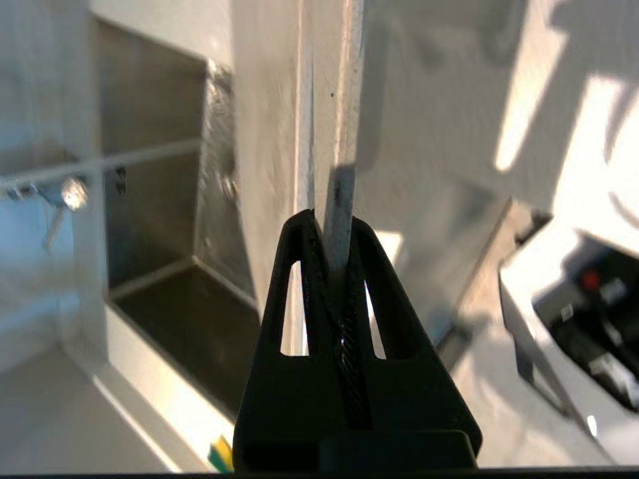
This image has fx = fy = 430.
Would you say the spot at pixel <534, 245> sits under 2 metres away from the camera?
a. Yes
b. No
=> a.
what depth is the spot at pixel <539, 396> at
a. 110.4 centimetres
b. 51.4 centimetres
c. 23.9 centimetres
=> a.
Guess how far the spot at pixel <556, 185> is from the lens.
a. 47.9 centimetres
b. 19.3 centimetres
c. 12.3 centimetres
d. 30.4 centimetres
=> d.
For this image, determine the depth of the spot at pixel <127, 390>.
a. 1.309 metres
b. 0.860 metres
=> b.
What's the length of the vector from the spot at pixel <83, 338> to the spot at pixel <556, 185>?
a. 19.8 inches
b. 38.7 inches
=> b.
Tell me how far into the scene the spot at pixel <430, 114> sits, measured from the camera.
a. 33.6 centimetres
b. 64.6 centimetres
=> a.
